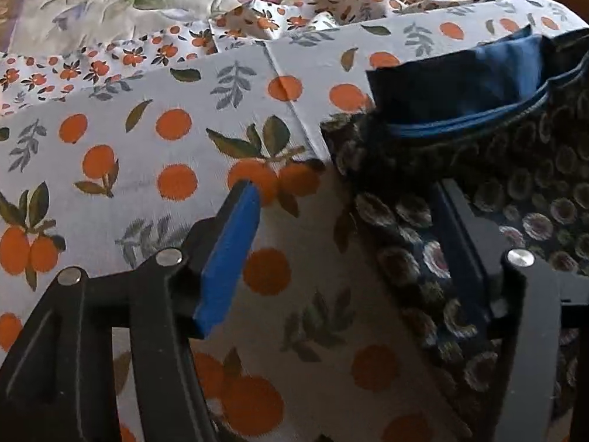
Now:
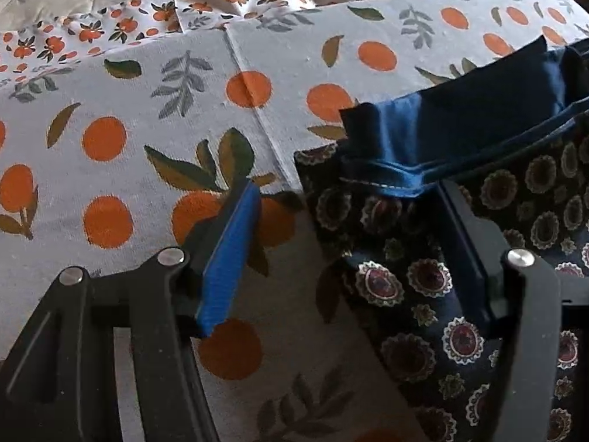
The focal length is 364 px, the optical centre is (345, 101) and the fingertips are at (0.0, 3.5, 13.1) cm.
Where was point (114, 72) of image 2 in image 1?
[178, 77]
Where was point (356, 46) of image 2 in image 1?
[368, 56]
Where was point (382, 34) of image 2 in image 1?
[389, 46]
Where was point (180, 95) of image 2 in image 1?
[232, 93]
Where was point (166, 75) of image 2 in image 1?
[221, 79]
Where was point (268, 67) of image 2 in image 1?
[299, 72]
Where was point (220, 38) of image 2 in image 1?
[261, 52]
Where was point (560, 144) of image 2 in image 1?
[538, 114]
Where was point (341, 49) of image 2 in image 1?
[356, 58]
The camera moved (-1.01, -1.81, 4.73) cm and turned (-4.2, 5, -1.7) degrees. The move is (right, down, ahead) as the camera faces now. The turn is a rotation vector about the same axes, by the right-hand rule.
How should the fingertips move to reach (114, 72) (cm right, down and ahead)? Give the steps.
Same point in image 1: (178, 77)
Lens distortion: large, but it has little effect on this depth
Corrected for the turn = (178, 77) rotated by (4.2, -5, 1.7) degrees = (137, 43)
Disparity in y = 43 - 72 = -29 px
Pixels from centre = 43 - 101 = -58 px
Depth = (focal length * move down - pixels from centre * move ahead) / disparity = (364 * (-1.81) - (-58) * 4.73) / (-29) = (-658.84 - (-274.34)) / (-29) = -384.5 / (-29) = 13.3 cm
Right of the camera ≈ -9.9 cm
Down from the camera ≈ -1.2 cm
From the fingertips = (right, down, depth) - fingertips = (-9.9, -1.2, 13.3) - (0.0, 3.5, 13.1) = (-9.9, -4.7, 0.2) cm
If I closed now, would that point be between the fingertips? no
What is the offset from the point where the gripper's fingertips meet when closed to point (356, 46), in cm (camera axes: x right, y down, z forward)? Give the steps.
Same point in image 1: (368, 56)
Lens distortion: small
Corrected for the turn = (368, 56) rotated by (4.2, -5, 1.7) degrees = (338, 29)
Disparity in x = 338 - 356 = -18 px
Pixels from centre = 338 - 345 = -7 px
Depth = (focal length * move right - pixels from centre * move ahead) / disparity = (364 * (-1.01) - (-7) * 4.73) / (-18) = (-367.64 - (-33.11)) / (-18) = -334.53 / (-18) = 18.6 cm
Right of the camera = (x - centre x) * depth / focal length = (356 - 345) * 18.6 / 364 = 0.6 cm
Down from the camera = (y - centre y) * depth / focal length = (46 - 101) * 18.6 / 364 = -2.8 cm
From the fingertips = (right, down, depth) - fingertips = (0.6, -2.8, 18.6) - (0.0, 3.5, 13.1) = (0.6, -6.3, 5.5) cm
If I closed now, would that point be between the fingertips? no
